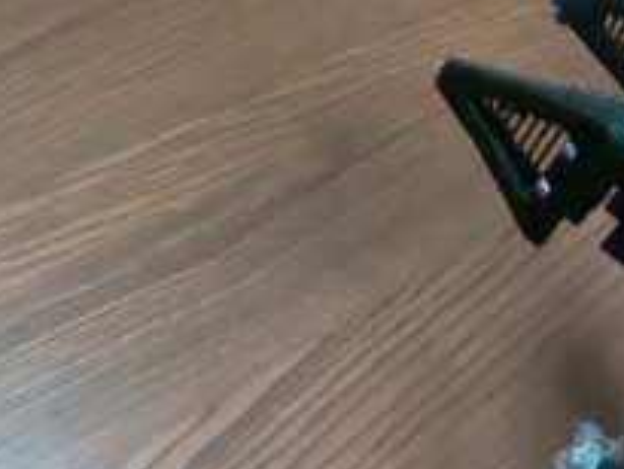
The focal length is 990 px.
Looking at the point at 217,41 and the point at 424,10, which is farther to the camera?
the point at 424,10

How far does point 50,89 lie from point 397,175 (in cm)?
22.8

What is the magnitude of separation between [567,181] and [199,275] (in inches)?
9.03

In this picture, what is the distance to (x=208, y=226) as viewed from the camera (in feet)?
1.929

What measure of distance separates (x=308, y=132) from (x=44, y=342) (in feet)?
0.772

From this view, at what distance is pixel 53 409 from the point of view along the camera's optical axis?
1.610ft

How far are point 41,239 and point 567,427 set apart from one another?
302 mm

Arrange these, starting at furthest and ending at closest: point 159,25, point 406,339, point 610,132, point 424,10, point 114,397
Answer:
point 424,10
point 159,25
point 406,339
point 114,397
point 610,132

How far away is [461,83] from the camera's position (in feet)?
1.387

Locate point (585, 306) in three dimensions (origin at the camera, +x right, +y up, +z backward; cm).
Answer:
(15.5, -4.0, -63.6)

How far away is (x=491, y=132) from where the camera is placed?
42.5cm

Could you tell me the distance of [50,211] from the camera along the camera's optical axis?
0.562 m

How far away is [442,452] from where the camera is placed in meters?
0.547

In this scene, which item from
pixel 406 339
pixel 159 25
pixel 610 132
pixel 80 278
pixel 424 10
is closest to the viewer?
pixel 610 132

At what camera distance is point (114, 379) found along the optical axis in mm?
512

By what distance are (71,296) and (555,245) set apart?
0.997ft

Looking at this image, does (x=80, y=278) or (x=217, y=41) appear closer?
(x=80, y=278)

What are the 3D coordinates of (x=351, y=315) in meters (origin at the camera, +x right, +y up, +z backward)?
(0.019, -0.045, -0.581)

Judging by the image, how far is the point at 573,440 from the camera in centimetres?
57.6

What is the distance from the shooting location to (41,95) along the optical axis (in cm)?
61.1

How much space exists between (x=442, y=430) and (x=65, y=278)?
0.706 feet

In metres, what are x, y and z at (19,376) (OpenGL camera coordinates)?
(-0.149, -0.074, -0.496)
